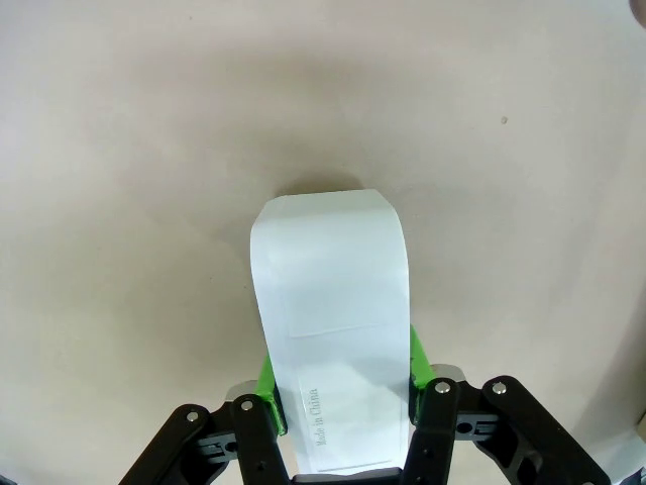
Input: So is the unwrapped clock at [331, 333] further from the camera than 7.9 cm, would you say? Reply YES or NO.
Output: YES
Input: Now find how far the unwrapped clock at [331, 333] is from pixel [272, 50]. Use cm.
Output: Approx. 12.1 cm
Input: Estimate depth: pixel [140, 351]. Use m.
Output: Approx. 0.191 m
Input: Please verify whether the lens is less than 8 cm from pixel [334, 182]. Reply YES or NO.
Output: NO
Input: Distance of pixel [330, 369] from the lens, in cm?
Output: Approx. 11.4 cm
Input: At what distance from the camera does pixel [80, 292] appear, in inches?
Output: Approx. 7.0 in
